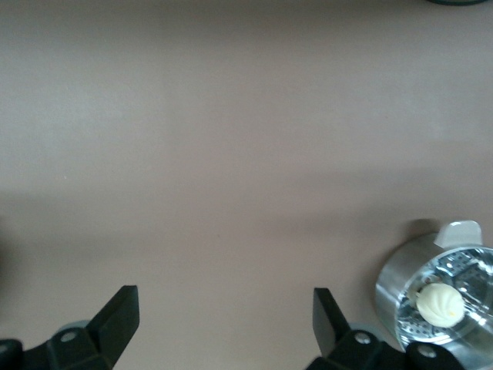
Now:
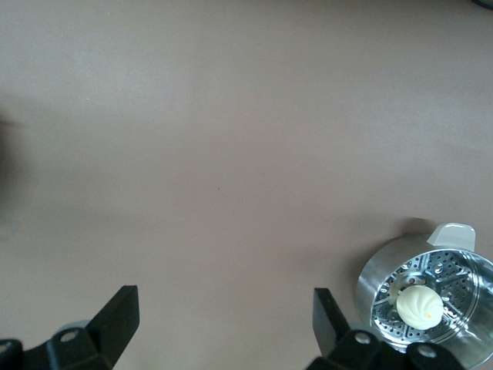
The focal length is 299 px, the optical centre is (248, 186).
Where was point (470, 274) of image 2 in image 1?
[482, 264]
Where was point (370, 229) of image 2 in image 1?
[378, 238]
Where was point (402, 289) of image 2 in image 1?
[419, 290]
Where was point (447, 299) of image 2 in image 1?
[465, 290]
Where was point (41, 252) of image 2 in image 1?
hidden
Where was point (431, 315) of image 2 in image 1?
[454, 313]
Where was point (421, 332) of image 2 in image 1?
[447, 329]
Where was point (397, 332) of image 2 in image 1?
[423, 332]
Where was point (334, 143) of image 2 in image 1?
[327, 164]
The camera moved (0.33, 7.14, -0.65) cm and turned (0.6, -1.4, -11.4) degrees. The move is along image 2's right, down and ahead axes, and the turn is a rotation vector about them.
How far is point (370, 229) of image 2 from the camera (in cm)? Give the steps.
In image 1: (378, 238)
Lens distortion: small
Without the rotation = (378, 238) rotated by (-0.6, 1.4, 11.4) degrees = (374, 268)
Parallax in y = 268 - 229 = 39 px
Pixels from centre = 268 - 186 = 82 px
Depth = (focal length * move down - pixels from centre * move ahead) / parallax = (299 * 7.14 - 82 * (-0.65)) / 39 = (2134.86 - (-53.3)) / 39 = 2188.16 / 39 = 56.1 cm
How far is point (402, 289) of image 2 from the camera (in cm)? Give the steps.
In image 1: (419, 290)
Lens distortion: small
Without the rotation = (419, 290) rotated by (-0.6, 1.4, 11.4) degrees = (405, 328)
Parallax in y = 328 - 289 = 39 px
Pixels from centre = 328 - 186 = 142 px
Depth = (focal length * move down - pixels from centre * move ahead) / parallax = (299 * 7.14 - 142 * (-0.65)) / 39 = (2134.86 - (-92.3)) / 39 = 2227.16 / 39 = 57.1 cm
